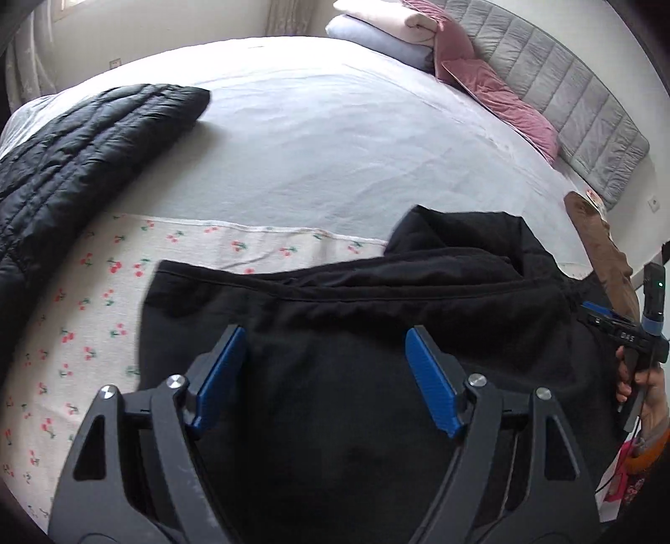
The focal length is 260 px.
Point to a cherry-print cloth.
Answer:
[75,317]

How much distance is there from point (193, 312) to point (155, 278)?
3.5 centimetres

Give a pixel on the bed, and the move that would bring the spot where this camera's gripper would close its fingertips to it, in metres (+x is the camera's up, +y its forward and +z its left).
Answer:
(335, 138), offset (0.198, 0.175, -0.012)

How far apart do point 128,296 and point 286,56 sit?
719 millimetres

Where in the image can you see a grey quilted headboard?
(557, 96)

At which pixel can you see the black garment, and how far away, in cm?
(377, 334), 13.6 cm

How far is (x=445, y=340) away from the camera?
137mm

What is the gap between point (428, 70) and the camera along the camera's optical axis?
0.870 m

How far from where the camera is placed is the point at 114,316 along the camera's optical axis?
13.4cm

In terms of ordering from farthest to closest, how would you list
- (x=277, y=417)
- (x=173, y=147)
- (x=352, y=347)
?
(x=173, y=147)
(x=352, y=347)
(x=277, y=417)

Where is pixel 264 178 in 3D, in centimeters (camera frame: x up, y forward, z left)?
(8.4, 23.6, 6.0)

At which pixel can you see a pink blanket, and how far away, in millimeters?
(494, 87), 789 millimeters

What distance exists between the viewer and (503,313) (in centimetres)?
13.3

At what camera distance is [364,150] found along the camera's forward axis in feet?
0.998

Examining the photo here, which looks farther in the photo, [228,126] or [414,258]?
[228,126]

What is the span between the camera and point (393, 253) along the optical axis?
174mm

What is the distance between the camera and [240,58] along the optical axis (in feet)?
1.550

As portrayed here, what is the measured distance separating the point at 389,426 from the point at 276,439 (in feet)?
0.188

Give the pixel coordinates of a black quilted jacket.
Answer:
(84, 154)

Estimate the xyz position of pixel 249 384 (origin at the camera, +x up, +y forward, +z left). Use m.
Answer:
(-0.061, 0.117, 0.039)

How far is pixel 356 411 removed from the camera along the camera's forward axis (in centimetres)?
11.4

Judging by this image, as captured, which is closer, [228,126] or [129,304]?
[129,304]

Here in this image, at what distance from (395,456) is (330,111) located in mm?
422
